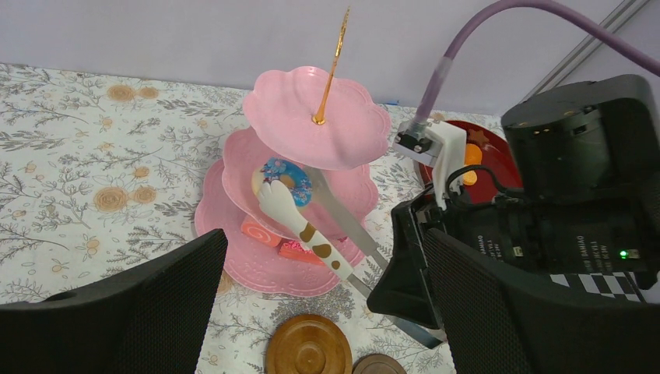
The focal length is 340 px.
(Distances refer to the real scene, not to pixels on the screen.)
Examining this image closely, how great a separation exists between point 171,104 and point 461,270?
58.1 centimetres

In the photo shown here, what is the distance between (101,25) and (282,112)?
362mm

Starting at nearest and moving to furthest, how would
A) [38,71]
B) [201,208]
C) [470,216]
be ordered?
[470,216] → [201,208] → [38,71]

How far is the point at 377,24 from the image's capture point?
1.931 feet

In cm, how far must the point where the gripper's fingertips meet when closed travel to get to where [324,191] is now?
22.4

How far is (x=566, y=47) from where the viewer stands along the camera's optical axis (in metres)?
0.733

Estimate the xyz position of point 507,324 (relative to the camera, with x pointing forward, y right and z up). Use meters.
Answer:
(0.080, 0.043, -0.032)

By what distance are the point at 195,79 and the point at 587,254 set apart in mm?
618

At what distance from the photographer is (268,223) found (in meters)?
0.366

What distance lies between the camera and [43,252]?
389 mm

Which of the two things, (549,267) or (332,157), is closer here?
(549,267)

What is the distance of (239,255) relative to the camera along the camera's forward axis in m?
0.451

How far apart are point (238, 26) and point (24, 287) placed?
45.0cm

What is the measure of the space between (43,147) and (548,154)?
58.5 centimetres

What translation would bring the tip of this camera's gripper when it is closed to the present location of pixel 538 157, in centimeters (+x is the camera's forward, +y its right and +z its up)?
(4.1, 12.1, 3.8)

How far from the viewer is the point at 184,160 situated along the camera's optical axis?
515 mm

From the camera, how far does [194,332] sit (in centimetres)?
11.2

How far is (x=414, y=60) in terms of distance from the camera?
0.675 metres

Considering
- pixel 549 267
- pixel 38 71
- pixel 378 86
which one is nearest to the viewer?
pixel 549 267

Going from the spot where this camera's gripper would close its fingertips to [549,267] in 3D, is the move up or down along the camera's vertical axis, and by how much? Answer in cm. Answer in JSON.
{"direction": "down", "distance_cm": 3.2}

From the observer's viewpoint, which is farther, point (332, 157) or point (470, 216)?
point (332, 157)

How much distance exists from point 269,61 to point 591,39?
688 mm

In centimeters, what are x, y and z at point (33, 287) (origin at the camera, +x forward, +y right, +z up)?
(36.8, -33.1, -10.7)

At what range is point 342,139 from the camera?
34.7 centimetres

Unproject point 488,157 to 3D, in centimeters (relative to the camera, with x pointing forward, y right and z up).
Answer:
(75.9, 35.7, 7.4)

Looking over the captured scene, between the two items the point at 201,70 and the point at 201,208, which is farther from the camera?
the point at 201,70

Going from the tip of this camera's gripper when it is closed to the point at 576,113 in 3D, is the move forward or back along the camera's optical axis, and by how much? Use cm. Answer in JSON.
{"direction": "forward", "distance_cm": 2.3}
